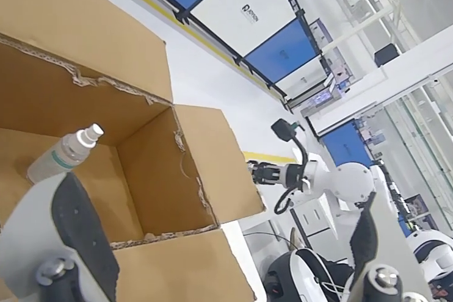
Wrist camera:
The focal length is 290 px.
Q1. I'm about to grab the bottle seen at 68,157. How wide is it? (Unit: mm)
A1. 39

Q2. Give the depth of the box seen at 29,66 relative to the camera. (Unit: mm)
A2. 319

